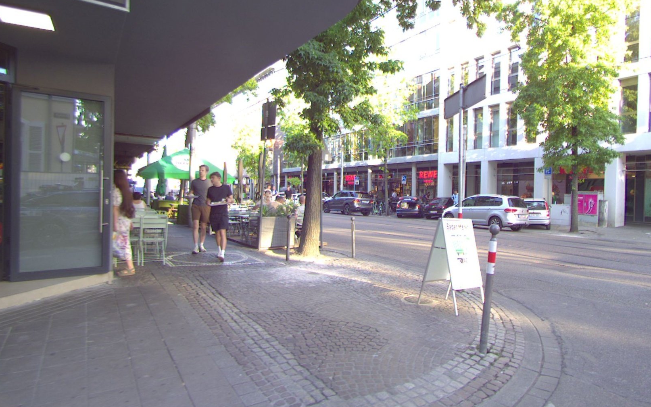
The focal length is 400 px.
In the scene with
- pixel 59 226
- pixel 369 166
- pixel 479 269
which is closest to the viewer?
pixel 59 226

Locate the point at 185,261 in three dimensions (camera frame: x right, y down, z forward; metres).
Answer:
(-2.55, 1.01, 7.48)

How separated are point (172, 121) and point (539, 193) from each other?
20.6m

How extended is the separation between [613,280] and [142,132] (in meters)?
16.2

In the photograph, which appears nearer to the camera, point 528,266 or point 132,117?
point 528,266

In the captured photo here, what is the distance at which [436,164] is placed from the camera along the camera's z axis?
30441 mm

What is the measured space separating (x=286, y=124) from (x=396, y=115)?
16661 millimetres

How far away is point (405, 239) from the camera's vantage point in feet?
40.2

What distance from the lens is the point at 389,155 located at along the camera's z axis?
35706 millimetres

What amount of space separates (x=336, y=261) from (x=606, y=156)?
51.8 ft

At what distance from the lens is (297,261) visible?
8.13 metres

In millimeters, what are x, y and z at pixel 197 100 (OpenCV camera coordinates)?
(-3221, -2513, 10232)

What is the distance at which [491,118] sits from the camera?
26876 mm

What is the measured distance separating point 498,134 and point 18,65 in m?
25.7

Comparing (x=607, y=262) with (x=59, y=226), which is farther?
(x=607, y=262)

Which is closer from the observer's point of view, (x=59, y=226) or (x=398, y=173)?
(x=59, y=226)

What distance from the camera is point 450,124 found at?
2908 cm

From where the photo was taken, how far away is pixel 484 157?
26.7 metres

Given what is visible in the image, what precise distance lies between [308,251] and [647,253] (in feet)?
28.8

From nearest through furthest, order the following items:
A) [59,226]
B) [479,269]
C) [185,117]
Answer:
[59,226] < [479,269] < [185,117]

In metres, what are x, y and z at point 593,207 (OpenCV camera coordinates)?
(14.12, 0.18, 19.99)

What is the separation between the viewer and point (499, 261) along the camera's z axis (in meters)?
8.56

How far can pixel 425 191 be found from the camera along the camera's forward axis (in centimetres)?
3410
